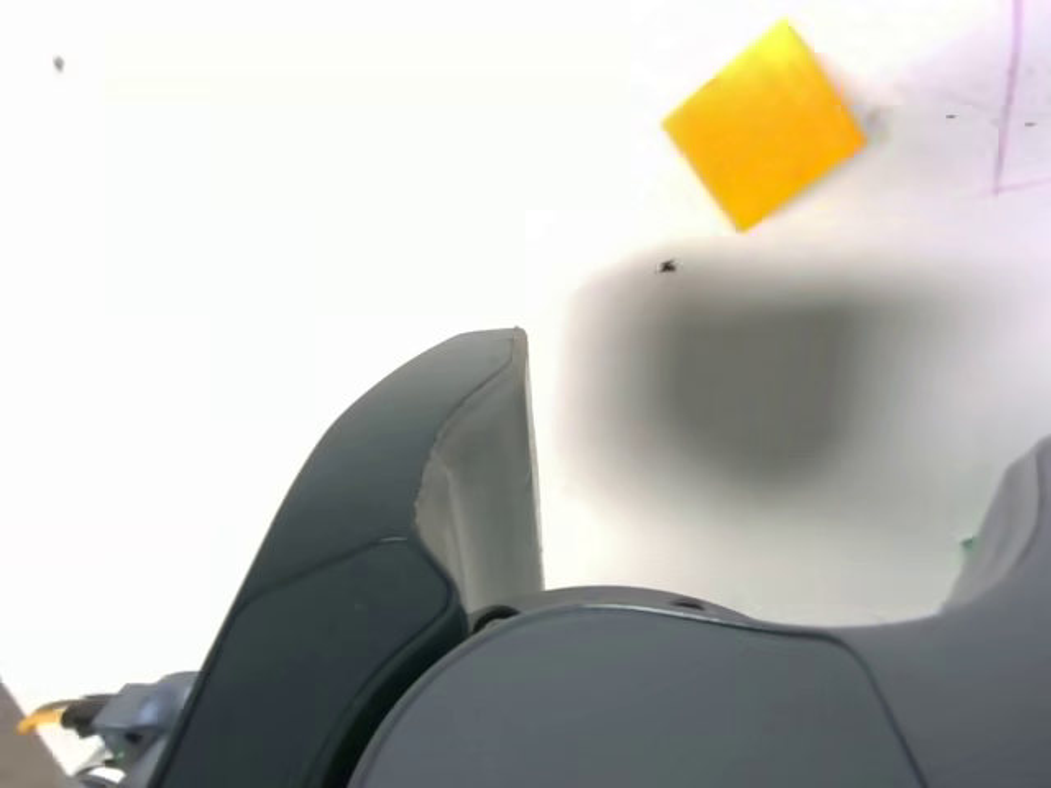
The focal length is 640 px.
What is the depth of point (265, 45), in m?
0.231
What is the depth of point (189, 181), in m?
0.258
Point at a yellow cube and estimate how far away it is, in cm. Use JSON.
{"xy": [767, 127], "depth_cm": 17.7}
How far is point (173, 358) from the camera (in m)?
0.296
